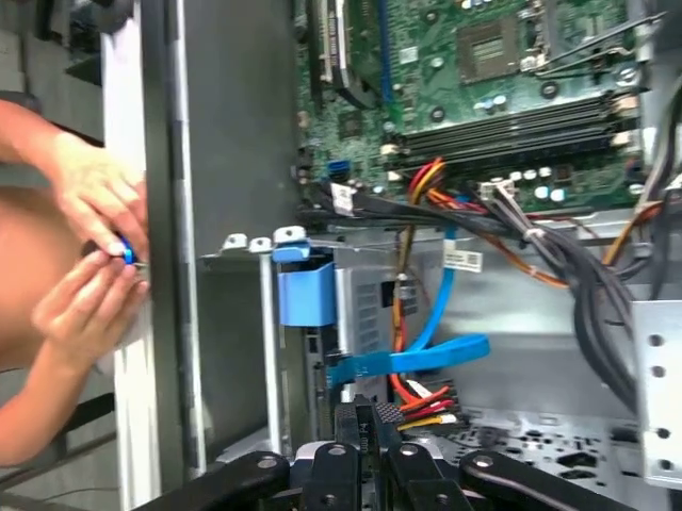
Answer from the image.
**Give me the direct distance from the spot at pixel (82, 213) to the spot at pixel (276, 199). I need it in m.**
0.239 metres

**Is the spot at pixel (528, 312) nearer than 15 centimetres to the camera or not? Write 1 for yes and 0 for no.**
0

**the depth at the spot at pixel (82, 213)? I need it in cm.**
43.0 centimetres

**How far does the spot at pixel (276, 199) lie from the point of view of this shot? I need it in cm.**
32.5 centimetres

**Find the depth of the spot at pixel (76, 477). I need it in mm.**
1755 millimetres

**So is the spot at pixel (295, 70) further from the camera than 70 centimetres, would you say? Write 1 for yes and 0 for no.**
0

